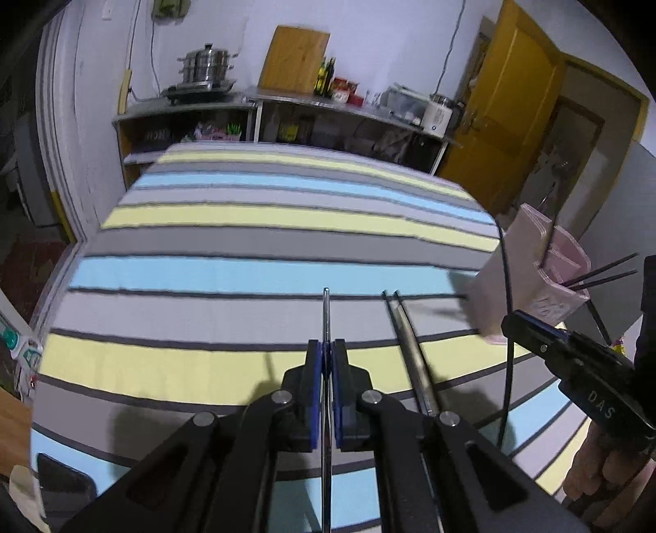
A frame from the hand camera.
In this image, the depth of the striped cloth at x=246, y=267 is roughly 24.6 centimeters.
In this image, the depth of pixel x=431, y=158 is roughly 129.6 centimeters.
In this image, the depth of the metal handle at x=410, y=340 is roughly 22.9 centimeters.
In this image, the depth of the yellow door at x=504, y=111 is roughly 101.6 centimeters.
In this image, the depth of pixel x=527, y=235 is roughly 20.1 centimeters.
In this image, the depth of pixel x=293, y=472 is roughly 13.6 centimeters.
